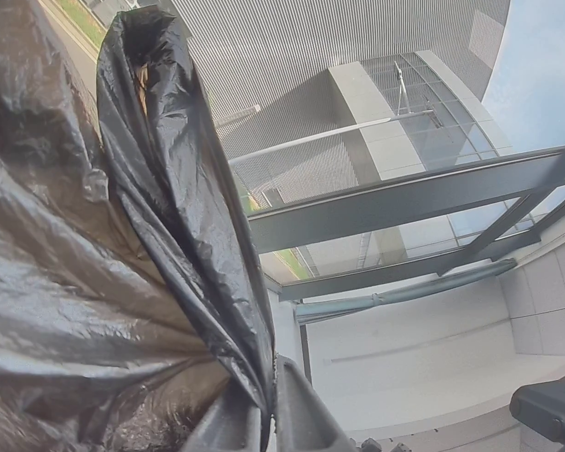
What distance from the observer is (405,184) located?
35.63 inches

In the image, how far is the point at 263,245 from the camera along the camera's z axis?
99.1 centimetres

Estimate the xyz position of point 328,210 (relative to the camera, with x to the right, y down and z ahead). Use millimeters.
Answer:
(188, -65, 977)

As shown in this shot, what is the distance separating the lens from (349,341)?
2843 mm

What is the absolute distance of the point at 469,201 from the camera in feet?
2.702

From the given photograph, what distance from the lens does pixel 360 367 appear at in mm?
2658

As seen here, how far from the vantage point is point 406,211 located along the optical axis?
897 mm

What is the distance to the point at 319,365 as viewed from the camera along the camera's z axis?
2824 mm

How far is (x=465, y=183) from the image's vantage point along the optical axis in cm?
84.3

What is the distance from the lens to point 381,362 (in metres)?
2.591
